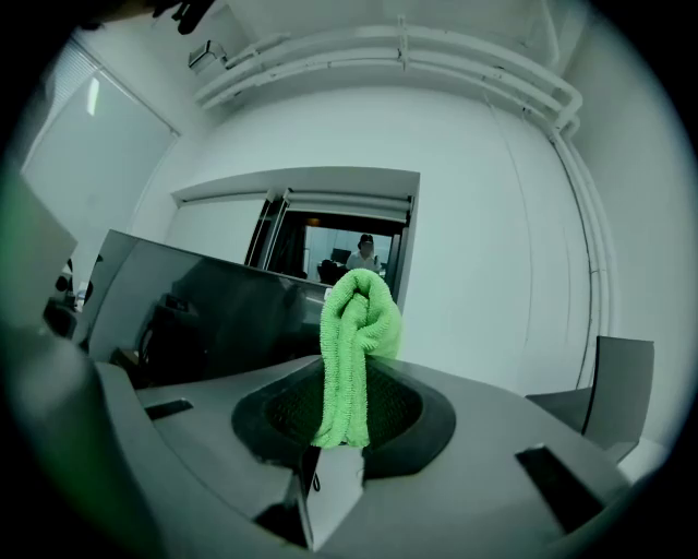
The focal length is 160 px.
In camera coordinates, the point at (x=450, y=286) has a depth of 50cm.
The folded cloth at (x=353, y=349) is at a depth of 9cm.
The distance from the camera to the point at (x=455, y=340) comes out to 46cm.
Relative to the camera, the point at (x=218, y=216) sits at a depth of 99cm.
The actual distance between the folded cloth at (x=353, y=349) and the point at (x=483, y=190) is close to 83cm.
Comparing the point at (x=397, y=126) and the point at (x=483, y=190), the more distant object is the point at (x=397, y=126).
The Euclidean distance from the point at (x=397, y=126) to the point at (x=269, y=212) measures 92cm.
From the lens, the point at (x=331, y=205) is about 88cm away.
